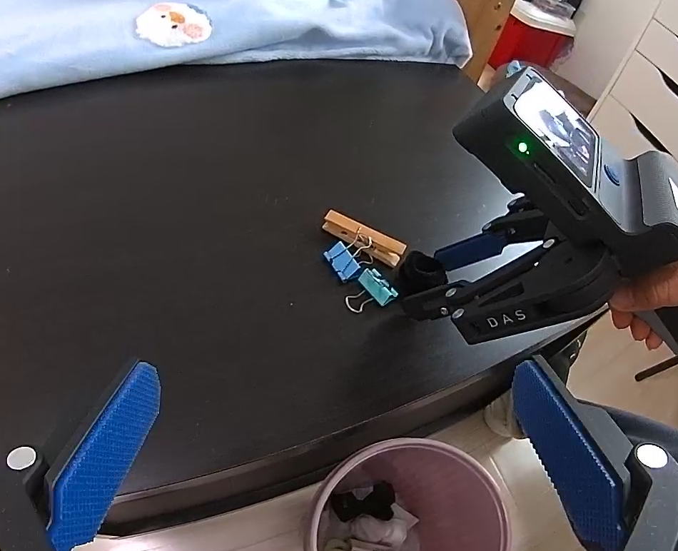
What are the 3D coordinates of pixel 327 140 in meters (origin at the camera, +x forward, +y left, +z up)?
(0.384, 0.010, 0.122)

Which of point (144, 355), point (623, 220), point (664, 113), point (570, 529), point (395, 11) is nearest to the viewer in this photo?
point (623, 220)

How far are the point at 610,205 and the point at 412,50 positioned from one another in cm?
45.4

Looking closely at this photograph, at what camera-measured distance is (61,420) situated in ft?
0.643

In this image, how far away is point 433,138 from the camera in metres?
0.428

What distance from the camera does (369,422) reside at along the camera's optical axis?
0.806 ft

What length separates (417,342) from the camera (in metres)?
0.281

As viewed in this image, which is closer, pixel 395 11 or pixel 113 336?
pixel 113 336

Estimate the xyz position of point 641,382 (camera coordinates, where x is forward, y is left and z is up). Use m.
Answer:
(0.800, -0.681, -0.255)

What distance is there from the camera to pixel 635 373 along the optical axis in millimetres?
811

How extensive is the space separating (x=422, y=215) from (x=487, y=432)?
1.576ft

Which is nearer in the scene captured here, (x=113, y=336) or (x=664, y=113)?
(x=113, y=336)

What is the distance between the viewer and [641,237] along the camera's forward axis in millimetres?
149

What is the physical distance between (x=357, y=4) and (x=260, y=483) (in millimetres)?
590

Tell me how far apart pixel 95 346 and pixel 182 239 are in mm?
95

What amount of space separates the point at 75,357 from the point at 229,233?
5.30 inches

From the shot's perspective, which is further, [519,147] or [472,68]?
[472,68]

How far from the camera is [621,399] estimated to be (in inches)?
30.02

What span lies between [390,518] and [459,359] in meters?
0.353

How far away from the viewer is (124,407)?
9.1cm

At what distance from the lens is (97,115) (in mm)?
336

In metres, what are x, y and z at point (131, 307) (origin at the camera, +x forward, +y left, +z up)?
(0.247, 0.126, -0.021)

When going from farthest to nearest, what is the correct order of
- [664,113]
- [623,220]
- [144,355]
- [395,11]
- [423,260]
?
[664,113], [395,11], [423,260], [144,355], [623,220]
